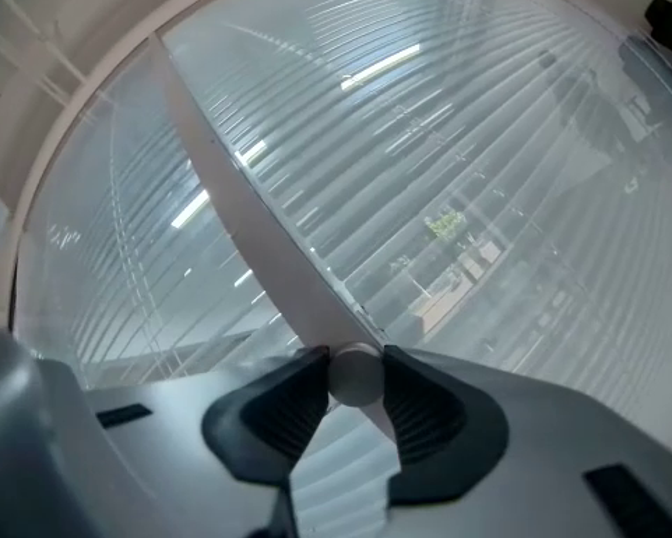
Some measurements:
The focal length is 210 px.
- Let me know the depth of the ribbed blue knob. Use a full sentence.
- I don't see the ribbed blue knob anywhere in the frame.
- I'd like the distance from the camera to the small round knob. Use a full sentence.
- The distance from the camera to the small round knob comes out to 11.2 cm.
